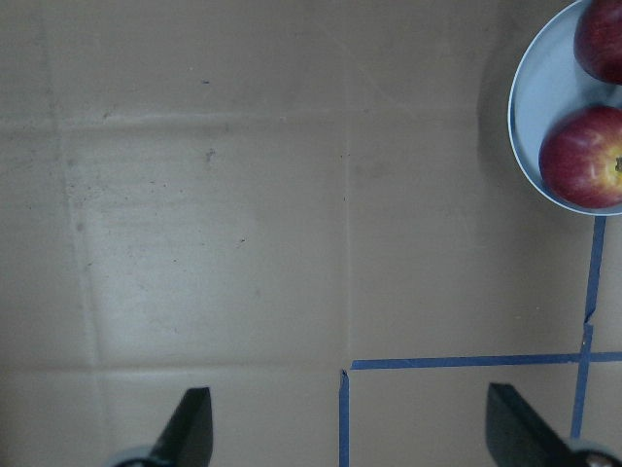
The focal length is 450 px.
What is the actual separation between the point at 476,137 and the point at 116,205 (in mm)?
326

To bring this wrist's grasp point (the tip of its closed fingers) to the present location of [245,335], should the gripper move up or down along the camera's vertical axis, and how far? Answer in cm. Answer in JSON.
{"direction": "down", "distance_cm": 3.9}

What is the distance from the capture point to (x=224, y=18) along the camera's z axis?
1.220 feet

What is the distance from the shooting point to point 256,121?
15.37 inches

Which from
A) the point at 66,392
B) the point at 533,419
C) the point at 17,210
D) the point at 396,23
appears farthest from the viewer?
the point at 66,392

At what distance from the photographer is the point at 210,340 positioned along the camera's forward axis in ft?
1.43

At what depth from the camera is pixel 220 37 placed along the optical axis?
37.5cm

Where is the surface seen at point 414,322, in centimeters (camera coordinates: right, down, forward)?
(9.8, 8.4, 43.3)

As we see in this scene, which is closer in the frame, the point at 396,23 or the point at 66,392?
the point at 396,23

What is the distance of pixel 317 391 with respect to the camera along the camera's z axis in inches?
17.65

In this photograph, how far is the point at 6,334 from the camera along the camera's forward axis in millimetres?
432

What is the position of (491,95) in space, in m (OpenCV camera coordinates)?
(0.153, -0.119, 0.386)

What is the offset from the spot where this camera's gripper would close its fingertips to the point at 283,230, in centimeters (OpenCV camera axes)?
(-3.9, -6.2, 25.1)

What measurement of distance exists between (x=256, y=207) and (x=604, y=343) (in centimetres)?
36.1

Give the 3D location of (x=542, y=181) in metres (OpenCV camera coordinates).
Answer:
(0.197, -0.046, 0.385)

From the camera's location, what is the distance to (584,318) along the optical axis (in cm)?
43.2

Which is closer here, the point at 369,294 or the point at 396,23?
the point at 396,23

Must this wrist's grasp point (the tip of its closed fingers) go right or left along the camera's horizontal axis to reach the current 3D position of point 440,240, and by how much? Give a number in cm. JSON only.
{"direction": "right", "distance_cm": 10.6}

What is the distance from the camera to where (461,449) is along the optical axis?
18.29 inches

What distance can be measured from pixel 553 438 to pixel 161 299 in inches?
14.71

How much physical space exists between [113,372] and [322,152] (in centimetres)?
29.4

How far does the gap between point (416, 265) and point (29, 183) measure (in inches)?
14.06

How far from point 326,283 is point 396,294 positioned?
0.220ft

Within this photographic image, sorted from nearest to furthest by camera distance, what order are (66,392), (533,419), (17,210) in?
(533,419) → (17,210) → (66,392)

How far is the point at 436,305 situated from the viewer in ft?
1.41

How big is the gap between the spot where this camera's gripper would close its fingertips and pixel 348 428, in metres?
0.33
